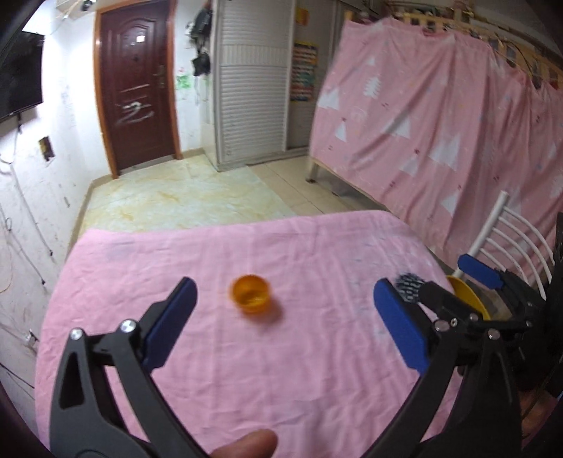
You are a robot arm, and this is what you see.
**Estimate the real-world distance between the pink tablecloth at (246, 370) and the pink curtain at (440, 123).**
Approximately 139.0 cm

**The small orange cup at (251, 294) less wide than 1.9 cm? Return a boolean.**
False

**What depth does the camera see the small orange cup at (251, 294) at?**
Approximately 22.1 cm

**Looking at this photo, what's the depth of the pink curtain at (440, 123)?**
Approximately 91.7 cm

